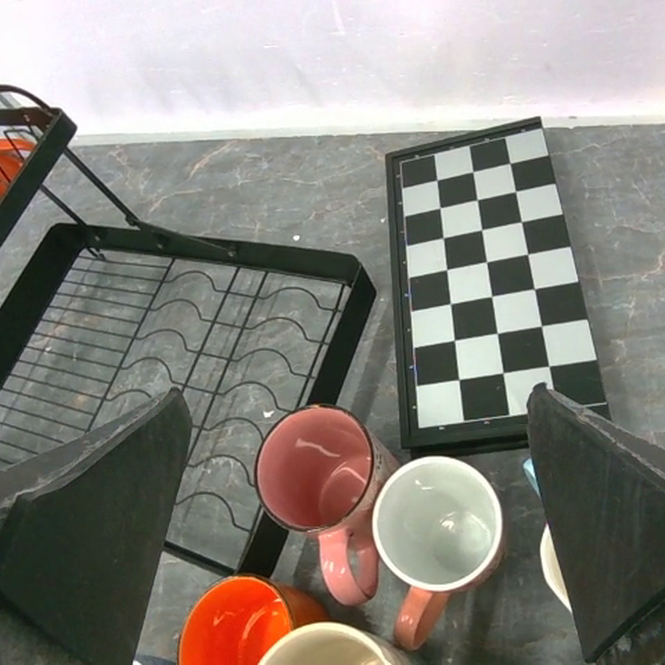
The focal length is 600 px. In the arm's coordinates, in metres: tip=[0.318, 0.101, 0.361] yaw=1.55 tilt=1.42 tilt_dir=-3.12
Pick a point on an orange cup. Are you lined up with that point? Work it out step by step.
Orange cup: at (250, 610)
Spot straight below the gripper: (487, 564)
Offset right in the picture ≈ -0.180 m
Offset up in the picture ≈ -0.016 m
Picture right, in the arm's axes = (cos(yaw), sin(yaw)) = (cos(1.55), sin(1.55)) = (0.021, 1.000)
Picture up, in the arm's axes = (-sin(yaw), cos(yaw)) = (-1.000, 0.021)
Move = offset right × picture right + offset up × picture up = -0.180 × (0.021, 1.000) + (-0.016) × (-1.000, 0.021) = (0.012, -0.180) m
Goal = tip + move = (0.318, 0.101) + (0.012, -0.180) = (0.330, -0.079) m
Distance to move = √(0.012² + (-0.180)²) = 0.180 m
Lined up (within 0.02 m)? 0.180 ≥ 0.02, so no
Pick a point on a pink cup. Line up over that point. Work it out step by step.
Pink cup: at (327, 464)
Spot straight below the gripper: (487, 564)
Offset right in the picture ≈ -0.120 m
Offset up in the picture ≈ 0.086 m
Picture right, in the arm's axes = (cos(yaw), sin(yaw)) = (cos(1.55), sin(1.55)) = (0.021, 1.000)
Picture up, in the arm's axes = (-sin(yaw), cos(yaw)) = (-1.000, 0.021)
Move = offset right × picture right + offset up × picture up = -0.120 × (0.021, 1.000) + 0.086 × (-1.000, 0.021) = (-0.089, -0.118) m
Goal = tip + move = (0.318, 0.101) + (-0.089, -0.118) = (0.229, -0.017) m
Distance to move = √((-0.089)² + (-0.118)²) = 0.148 m
Lined up before the move (within 0.02 m)? 0.148 ≥ 0.02, so no
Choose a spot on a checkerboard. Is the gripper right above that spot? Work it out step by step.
Checkerboard: at (498, 326)
Spot straight below the gripper: (487, 564)
Offset right in the picture ≈ 0.021 m
Offset up in the picture ≈ 0.193 m
Picture right, in the arm's axes = (cos(yaw), sin(yaw)) = (cos(1.55), sin(1.55)) = (0.021, 1.000)
Picture up, in the arm's axes = (-sin(yaw), cos(yaw)) = (-1.000, 0.021)
Move = offset right × picture right + offset up × picture up = 0.021 × (0.021, 1.000) + 0.193 × (-1.000, 0.021) = (-0.193, 0.025) m
Goal = tip + move = (0.318, 0.101) + (-0.193, 0.025) = (0.125, 0.126) m
Distance to move = √((-0.193)² + 0.025²) = 0.195 m
Lined up (within 0.02 m)? 0.195 ≥ 0.02, so no
